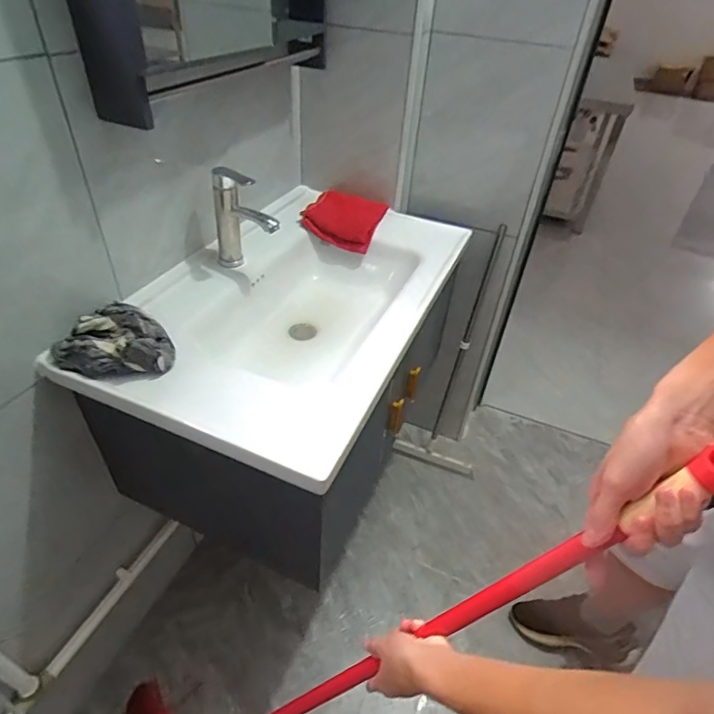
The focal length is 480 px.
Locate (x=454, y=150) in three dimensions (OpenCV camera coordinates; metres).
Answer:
(0.228, -0.484, 1.119)

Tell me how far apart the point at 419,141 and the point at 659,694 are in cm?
108.8

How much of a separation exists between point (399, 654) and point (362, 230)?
0.862 m

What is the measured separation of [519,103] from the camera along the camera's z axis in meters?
1.026

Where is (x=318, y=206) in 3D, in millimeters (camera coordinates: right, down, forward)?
(-93, -361, 1150)

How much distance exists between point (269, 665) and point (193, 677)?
7.36 inches

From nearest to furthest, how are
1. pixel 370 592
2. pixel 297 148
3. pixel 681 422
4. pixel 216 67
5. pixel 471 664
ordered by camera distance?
pixel 681 422 < pixel 471 664 < pixel 216 67 < pixel 297 148 < pixel 370 592

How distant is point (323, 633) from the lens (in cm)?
118.6

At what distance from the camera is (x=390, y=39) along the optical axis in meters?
0.962

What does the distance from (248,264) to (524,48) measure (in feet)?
2.299

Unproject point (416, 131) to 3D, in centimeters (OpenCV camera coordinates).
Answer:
(13.8, -52.2, 110.5)

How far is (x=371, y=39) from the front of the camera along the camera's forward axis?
3.175ft

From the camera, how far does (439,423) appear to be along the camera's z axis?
154.3 cm

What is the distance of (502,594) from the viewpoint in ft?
1.560

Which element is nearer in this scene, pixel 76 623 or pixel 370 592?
pixel 76 623

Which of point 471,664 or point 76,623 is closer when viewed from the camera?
point 471,664

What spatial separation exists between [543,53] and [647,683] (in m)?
1.052

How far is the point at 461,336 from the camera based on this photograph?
133.1 cm

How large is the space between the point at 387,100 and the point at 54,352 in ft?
2.730

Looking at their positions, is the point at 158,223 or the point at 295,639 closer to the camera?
the point at 158,223

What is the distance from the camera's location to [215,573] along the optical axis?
1321 millimetres

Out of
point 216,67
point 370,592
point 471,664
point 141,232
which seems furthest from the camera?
point 370,592

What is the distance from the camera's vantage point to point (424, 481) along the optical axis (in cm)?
152.2
